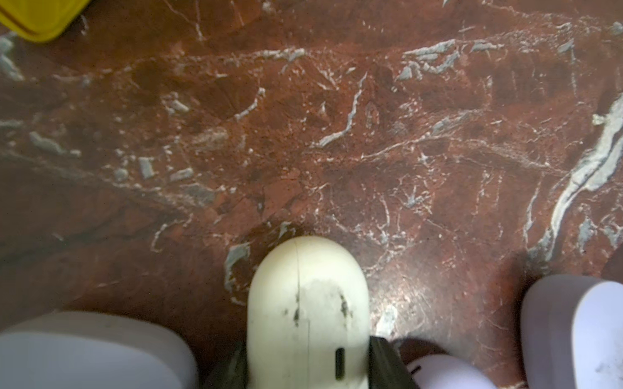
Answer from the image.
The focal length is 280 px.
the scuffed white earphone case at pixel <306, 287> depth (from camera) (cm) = 8.2
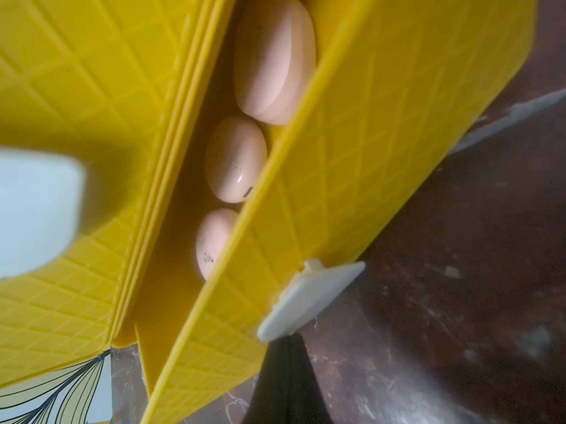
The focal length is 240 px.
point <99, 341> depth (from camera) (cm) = 11.8
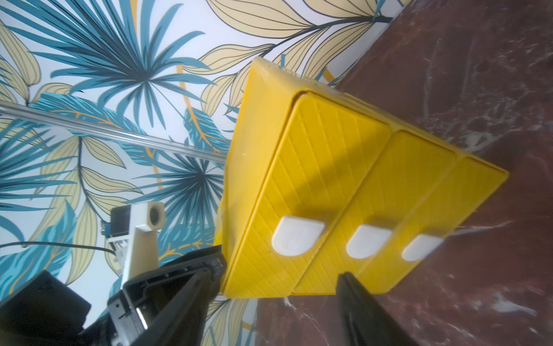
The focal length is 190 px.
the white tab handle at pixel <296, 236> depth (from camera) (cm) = 14.9
